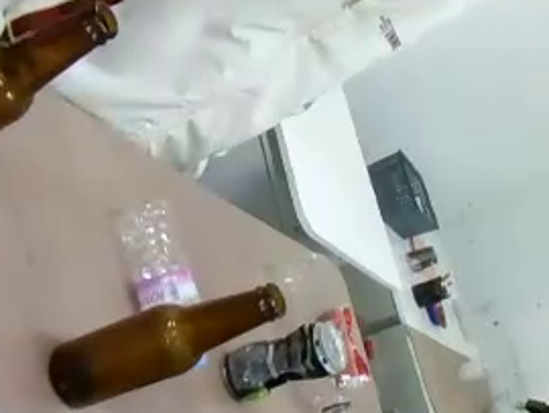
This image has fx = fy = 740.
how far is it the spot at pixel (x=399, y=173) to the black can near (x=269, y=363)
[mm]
The distance is about 1489 mm.
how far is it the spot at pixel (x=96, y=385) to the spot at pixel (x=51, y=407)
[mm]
The distance is about 41 mm.
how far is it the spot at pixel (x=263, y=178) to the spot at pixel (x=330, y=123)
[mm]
The distance is about 407 mm.
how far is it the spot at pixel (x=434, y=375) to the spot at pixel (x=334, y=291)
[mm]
The distance is about 951 mm.
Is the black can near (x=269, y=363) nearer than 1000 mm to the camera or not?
Yes.
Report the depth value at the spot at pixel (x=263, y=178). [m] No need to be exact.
I'd estimate 1.40 m.
